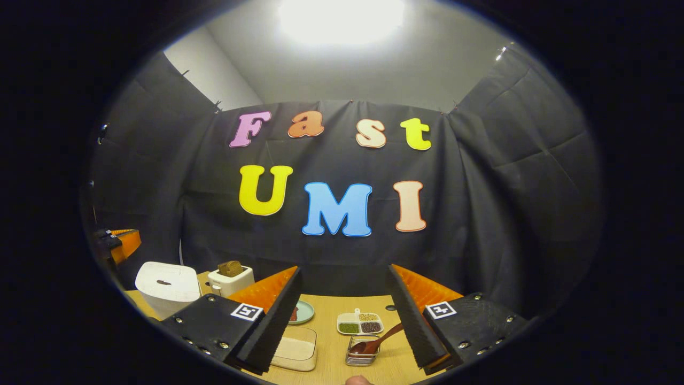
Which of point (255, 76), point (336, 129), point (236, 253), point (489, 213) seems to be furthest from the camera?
point (255, 76)

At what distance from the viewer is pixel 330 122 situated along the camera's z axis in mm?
1023

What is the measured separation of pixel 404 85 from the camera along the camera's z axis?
1.941 metres

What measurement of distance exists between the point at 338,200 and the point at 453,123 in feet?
3.679

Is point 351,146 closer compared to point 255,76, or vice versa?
point 351,146

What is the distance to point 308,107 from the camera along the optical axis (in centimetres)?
106.4

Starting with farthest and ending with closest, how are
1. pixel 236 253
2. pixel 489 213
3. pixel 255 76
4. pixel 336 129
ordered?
pixel 255 76
pixel 336 129
pixel 236 253
pixel 489 213

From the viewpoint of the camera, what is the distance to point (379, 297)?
658 millimetres

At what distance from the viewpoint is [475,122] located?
0.795 m

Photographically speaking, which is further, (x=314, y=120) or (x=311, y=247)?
(x=314, y=120)

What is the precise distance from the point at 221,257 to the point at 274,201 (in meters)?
0.523

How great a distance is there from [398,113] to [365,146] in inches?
18.72

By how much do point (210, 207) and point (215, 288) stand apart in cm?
62.7

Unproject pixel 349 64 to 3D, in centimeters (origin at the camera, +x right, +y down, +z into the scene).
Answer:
(7.8, -207.4, 174.3)

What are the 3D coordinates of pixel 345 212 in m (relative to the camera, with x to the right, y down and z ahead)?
(0.009, 0.095, 0.850)

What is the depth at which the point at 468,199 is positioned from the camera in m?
0.759

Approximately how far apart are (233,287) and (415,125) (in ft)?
4.689

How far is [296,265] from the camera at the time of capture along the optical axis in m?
0.768

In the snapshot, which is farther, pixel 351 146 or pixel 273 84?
pixel 273 84

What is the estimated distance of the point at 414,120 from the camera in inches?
42.21

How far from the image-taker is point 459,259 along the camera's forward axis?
26.21 inches

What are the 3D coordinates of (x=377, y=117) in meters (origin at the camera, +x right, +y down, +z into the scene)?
(0.236, -0.614, 1.071)

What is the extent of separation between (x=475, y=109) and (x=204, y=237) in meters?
2.037
